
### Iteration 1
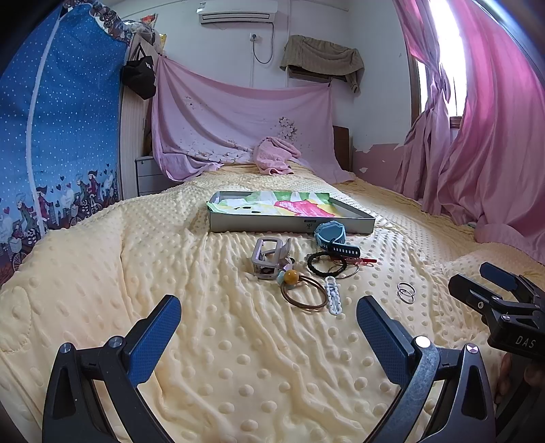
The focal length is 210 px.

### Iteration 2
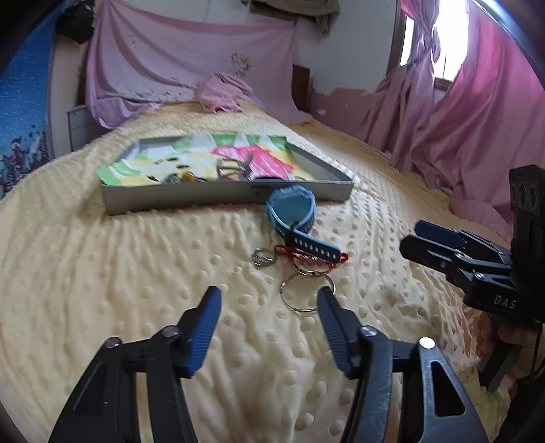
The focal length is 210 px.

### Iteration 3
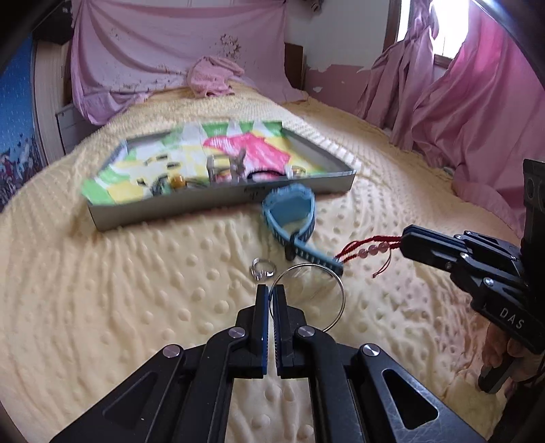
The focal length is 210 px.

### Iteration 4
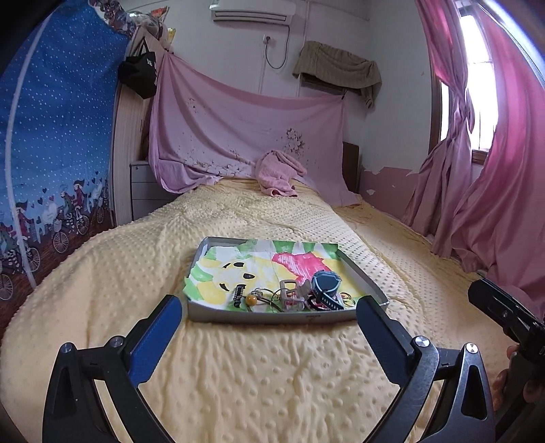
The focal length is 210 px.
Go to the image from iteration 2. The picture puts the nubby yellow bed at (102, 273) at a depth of 0.13 m.
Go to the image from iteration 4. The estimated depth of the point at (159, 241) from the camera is 0.44 m.
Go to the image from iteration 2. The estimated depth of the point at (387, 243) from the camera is 0.24 m.
